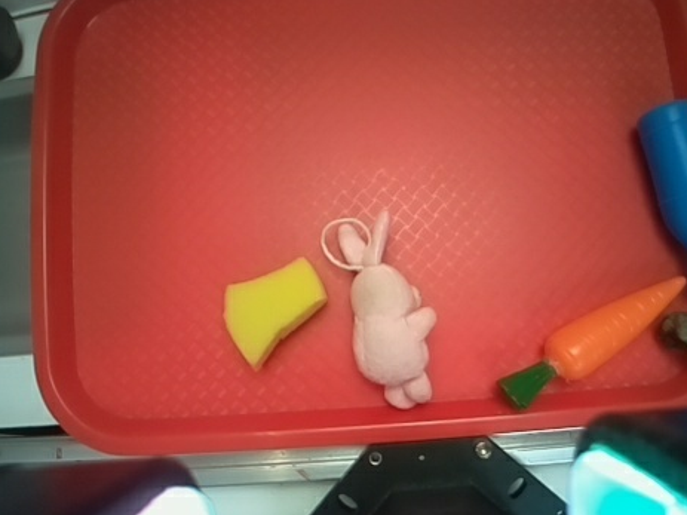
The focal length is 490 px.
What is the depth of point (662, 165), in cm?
27.7
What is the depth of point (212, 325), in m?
0.285
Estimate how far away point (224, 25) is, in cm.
29.4
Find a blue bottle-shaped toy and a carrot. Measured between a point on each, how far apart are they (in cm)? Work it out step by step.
Blue bottle-shaped toy: at (671, 129), depth: about 27.0 cm
Carrot: at (586, 343), depth: about 26.7 cm
Offset in the image plane: about 13.2 cm
Depth offset = 27.0 - 26.7 = 0.3 cm
Distance = sqrt(offset in the image plane^2 + depth offset^2) = sqrt(13.2^2 + 0.3^2) = 13.2 cm
